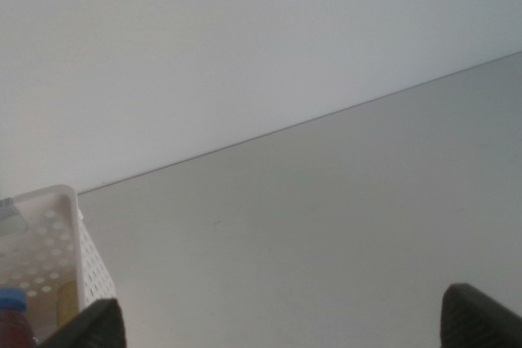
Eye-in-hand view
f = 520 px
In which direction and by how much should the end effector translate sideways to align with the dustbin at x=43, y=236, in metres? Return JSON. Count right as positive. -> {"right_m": -0.222}
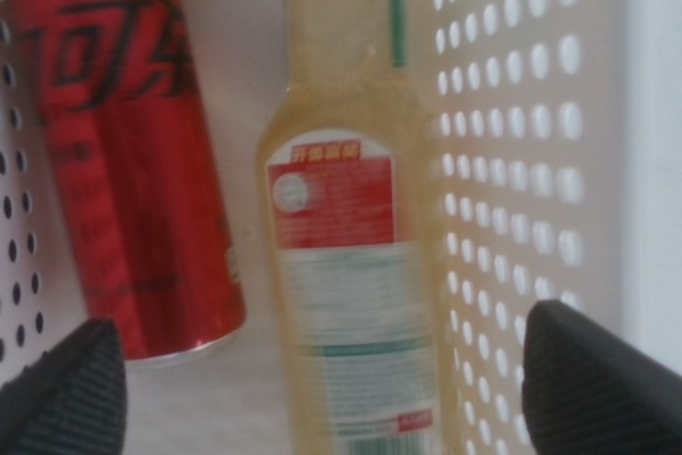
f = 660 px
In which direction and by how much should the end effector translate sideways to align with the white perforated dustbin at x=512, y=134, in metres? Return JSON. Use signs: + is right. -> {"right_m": 0.057}
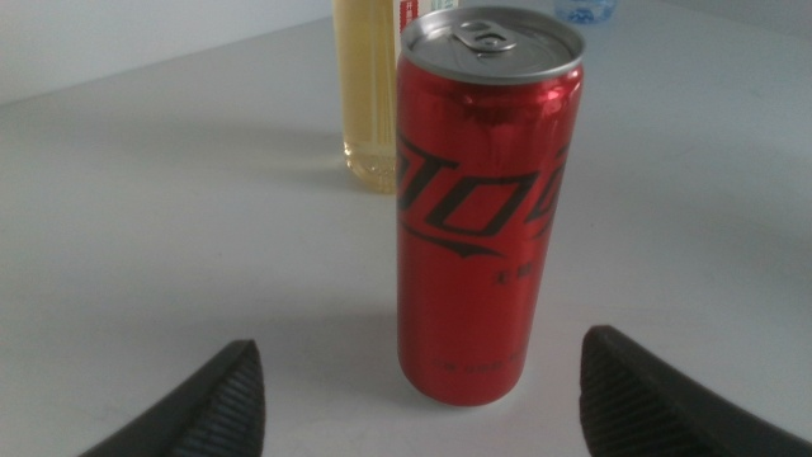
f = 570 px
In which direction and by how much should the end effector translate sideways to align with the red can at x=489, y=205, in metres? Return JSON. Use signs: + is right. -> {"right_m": 0.020}
